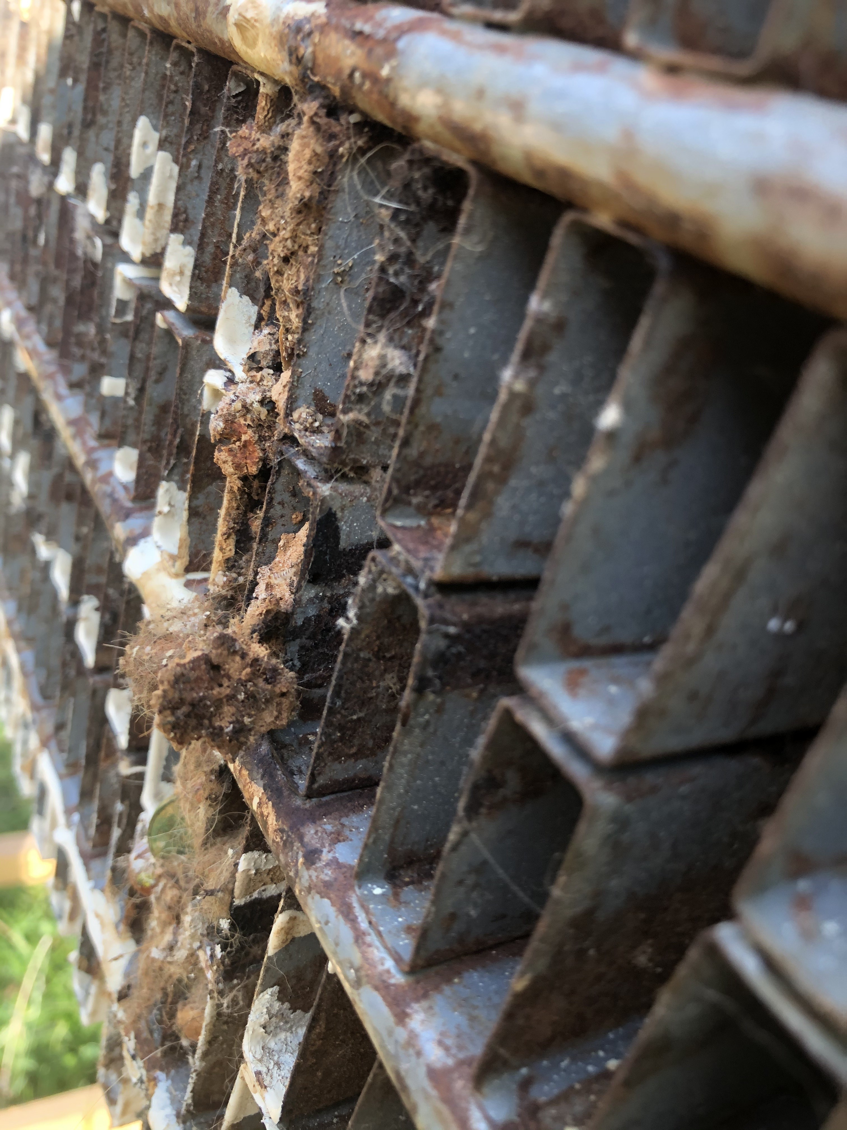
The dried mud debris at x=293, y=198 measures 0.015 m across.
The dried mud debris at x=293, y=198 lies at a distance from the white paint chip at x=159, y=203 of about 0.112 m.
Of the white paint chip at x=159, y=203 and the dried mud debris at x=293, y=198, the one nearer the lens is the dried mud debris.
